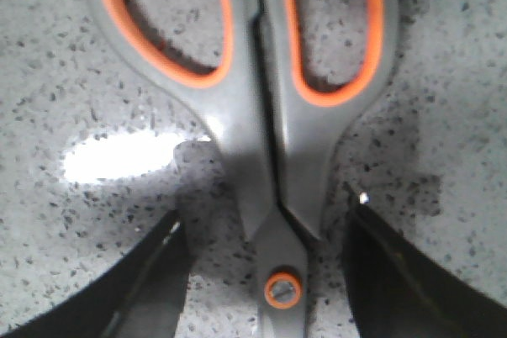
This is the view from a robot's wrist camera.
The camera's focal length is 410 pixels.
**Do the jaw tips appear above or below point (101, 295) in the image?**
above

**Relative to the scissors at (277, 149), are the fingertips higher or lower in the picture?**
lower

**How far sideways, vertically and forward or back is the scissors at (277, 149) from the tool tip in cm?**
right 0.1 cm, then up 2.6 cm, then forward 0.5 cm

